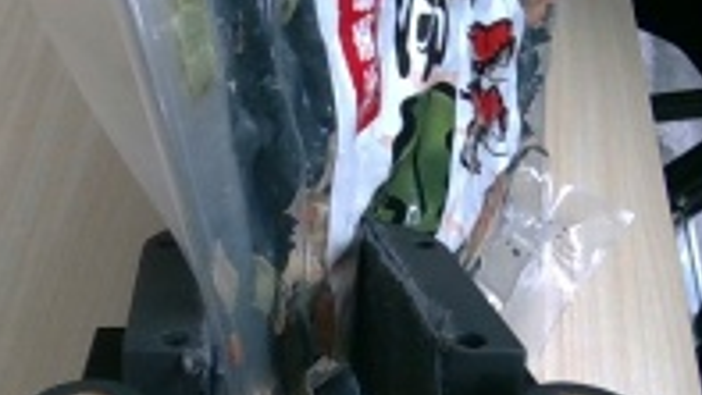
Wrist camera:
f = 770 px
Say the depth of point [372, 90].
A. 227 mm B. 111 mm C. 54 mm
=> B
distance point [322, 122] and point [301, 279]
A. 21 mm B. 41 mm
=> A
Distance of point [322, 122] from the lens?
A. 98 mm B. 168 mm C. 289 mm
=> A
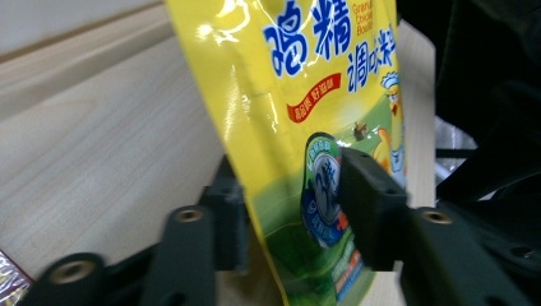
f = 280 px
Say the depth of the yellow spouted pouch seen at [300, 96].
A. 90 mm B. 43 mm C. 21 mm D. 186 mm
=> A
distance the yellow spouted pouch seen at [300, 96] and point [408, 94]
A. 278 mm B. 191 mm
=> A
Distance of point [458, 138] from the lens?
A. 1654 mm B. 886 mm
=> A
